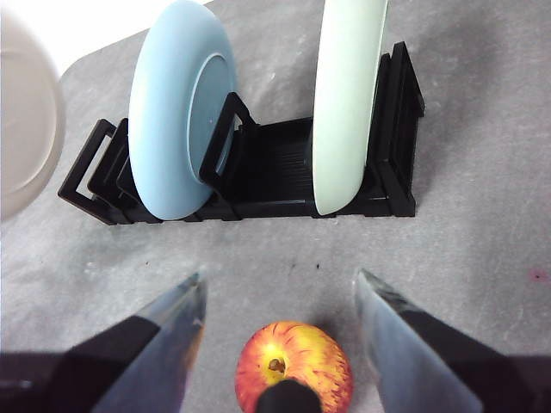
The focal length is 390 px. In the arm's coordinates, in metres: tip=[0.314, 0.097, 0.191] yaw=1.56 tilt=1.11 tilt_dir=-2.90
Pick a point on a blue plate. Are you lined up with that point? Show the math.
Blue plate: at (184, 75)
Going straight down, the gripper lands at: (398, 397)
Error right in the image ~ -0.088 m
Error up in the image ~ 0.196 m
Image right, in the arm's axes = (cos(yaw), sin(yaw)) = (cos(1.56), sin(1.56)) = (0.011, 1.000)
Image up, in the arm's axes = (-sin(yaw), cos(yaw)) = (-1.000, 0.011)
Move = error right * image right + error up * image up = -0.088 * (0.011, 1.000) + 0.196 * (-1.000, 0.011) = (-0.197, -0.086) m
New position = tip + move = (0.314, 0.097) + (-0.197, -0.086) = (0.117, 0.011) m
Distance to move = sqrt((-0.197)**2 + (-0.086)**2) = 0.215 m
Lined up (within 0.02 m)? 0.215 >= 0.02, so no
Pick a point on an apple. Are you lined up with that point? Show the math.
Apple: at (286, 350)
Going straight down, the gripper lands at: (398, 397)
Error right in the image ~ -0.053 m
Error up in the image ~ 0.019 m
Image right, in the arm's axes = (cos(yaw), sin(yaw)) = (cos(1.56), sin(1.56)) = (0.011, 1.000)
Image up, in the arm's axes = (-sin(yaw), cos(yaw)) = (-1.000, 0.011)
Move = error right * image right + error up * image up = -0.053 * (0.011, 1.000) + 0.019 * (-1.000, 0.011) = (-0.020, -0.053) m
New position = tip + move = (0.314, 0.097) + (-0.020, -0.053) = (0.294, 0.044) m
Distance to move = sqrt((-0.020)**2 + (-0.053)**2) = 0.057 m
Lined up (within 0.02 m)? 0.057 >= 0.02, so no
